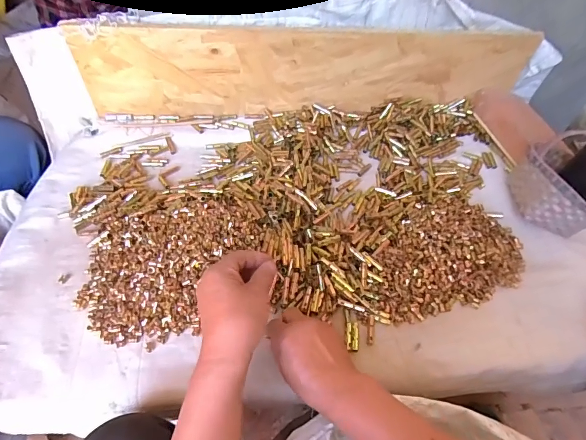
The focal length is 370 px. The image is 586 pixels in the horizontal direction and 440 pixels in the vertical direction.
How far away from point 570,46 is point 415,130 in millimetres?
356

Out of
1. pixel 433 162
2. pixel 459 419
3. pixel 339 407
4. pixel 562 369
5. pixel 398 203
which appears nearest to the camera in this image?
pixel 339 407

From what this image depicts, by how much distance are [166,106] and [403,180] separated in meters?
0.507

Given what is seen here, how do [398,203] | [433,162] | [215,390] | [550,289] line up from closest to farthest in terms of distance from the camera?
[215,390] → [550,289] → [398,203] → [433,162]

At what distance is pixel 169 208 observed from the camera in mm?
603

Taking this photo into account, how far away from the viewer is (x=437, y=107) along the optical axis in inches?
32.84

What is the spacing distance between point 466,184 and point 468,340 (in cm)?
31.4

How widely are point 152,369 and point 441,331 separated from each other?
1.273 feet

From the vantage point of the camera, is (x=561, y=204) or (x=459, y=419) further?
(x=561, y=204)

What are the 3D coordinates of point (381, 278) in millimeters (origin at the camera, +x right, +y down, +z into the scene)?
(131, 86, 544)

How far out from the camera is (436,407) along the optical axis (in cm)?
44.7

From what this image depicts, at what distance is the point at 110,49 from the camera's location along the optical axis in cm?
66.3

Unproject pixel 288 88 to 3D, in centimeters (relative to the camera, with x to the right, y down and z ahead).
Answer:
(-0.9, -27.1, 76.0)

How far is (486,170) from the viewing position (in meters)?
0.723

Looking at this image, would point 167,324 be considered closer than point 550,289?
Yes

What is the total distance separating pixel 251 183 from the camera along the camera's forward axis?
26.06 inches

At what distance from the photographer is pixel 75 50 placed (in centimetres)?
66.7

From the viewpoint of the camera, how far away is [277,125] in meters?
0.782

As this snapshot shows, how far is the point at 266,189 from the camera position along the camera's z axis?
0.631 meters

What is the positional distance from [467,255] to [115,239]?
547mm

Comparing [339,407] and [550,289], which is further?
[550,289]

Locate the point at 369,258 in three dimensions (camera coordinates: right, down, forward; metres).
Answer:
(0.116, 0.059, 0.558)

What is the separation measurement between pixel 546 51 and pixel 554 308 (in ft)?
1.757
